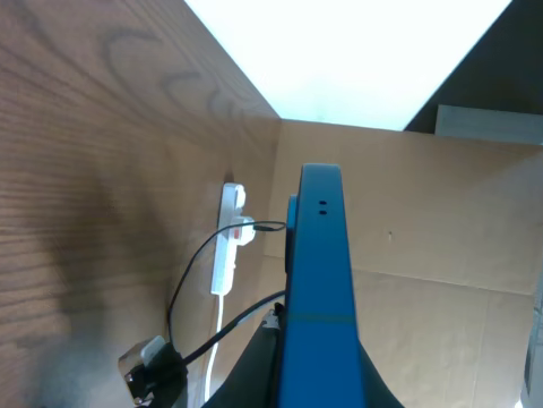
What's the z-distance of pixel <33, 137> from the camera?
0.272 m

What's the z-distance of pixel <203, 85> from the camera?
0.533 m

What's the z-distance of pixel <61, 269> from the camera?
0.316 m

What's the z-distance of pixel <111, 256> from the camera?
0.380 m

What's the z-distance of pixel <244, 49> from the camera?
0.584 m

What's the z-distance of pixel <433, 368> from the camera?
0.968 m

